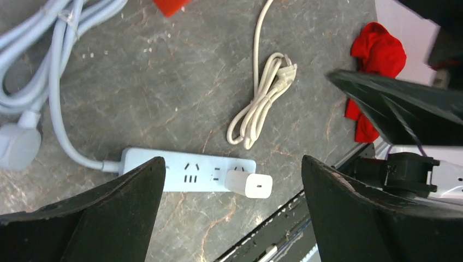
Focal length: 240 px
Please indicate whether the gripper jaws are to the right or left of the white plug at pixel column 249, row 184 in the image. left
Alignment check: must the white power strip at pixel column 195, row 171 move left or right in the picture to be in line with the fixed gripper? right
